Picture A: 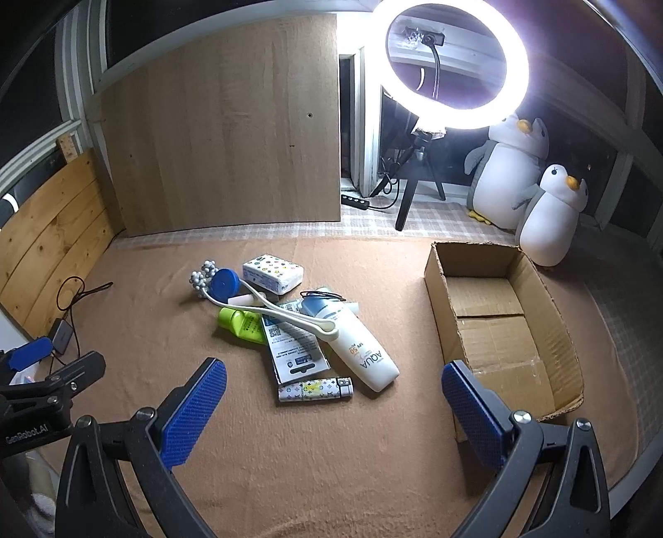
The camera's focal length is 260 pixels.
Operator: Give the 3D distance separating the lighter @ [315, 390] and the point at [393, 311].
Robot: 15.3 cm.
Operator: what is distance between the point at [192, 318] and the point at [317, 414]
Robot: 23.1 cm.
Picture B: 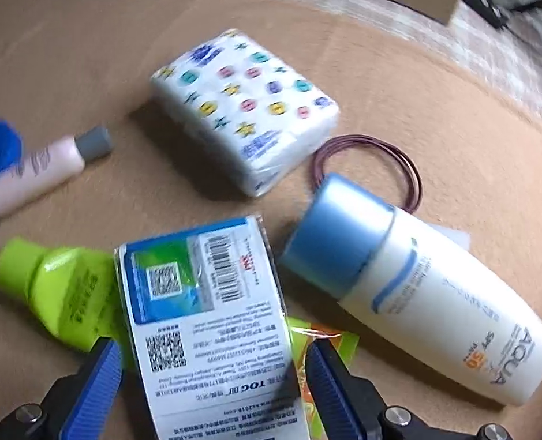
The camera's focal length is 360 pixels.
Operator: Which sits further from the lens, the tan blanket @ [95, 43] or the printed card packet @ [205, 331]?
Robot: The tan blanket.
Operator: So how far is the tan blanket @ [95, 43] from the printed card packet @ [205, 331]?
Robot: 20.5 cm.
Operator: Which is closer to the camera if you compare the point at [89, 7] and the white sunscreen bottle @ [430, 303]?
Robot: The white sunscreen bottle @ [430, 303].
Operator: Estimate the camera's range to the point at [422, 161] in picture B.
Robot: 18.3 cm.
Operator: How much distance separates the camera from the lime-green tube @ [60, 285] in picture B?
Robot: 12.9 cm.
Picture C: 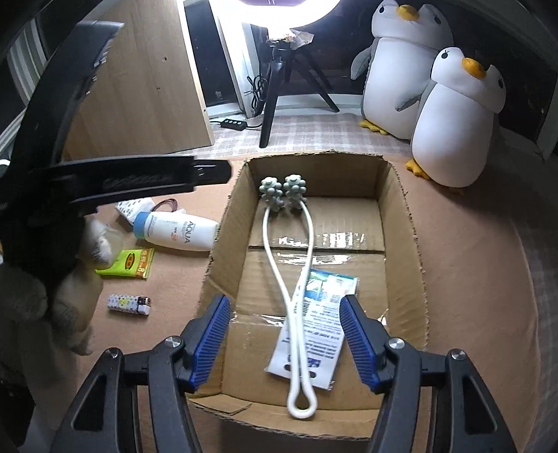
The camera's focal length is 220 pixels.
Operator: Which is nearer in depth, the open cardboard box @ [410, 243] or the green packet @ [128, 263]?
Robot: The open cardboard box.
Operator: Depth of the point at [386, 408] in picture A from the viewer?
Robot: 25.4 cm.
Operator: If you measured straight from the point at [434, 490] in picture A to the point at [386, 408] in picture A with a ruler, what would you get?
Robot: 11.2 cm.
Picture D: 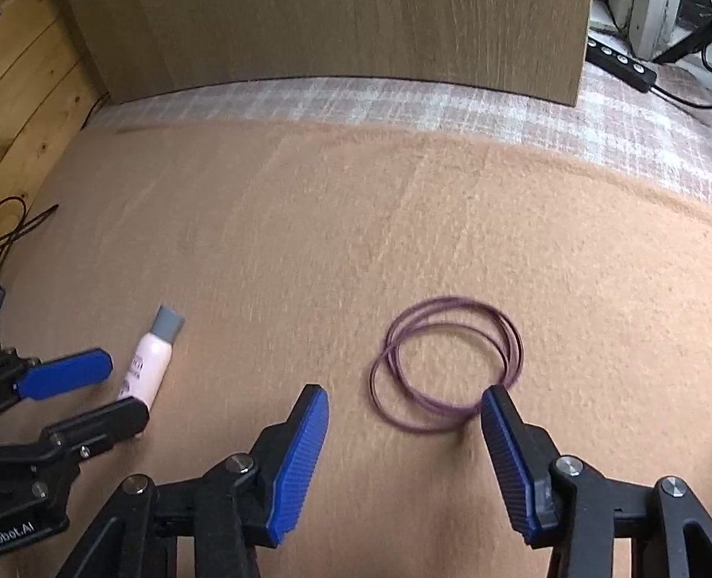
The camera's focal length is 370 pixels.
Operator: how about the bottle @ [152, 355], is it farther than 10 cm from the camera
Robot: Yes.
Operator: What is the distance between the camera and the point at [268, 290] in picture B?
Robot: 13.1 cm.
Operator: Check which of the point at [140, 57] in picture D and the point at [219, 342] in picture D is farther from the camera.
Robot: The point at [140, 57] in picture D.
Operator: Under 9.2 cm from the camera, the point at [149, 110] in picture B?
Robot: No.
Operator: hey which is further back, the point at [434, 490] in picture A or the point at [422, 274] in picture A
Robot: The point at [422, 274] in picture A.
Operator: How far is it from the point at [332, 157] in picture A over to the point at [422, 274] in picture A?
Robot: 25.6 cm.
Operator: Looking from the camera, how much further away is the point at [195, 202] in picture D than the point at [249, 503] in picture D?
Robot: 16.3 cm.
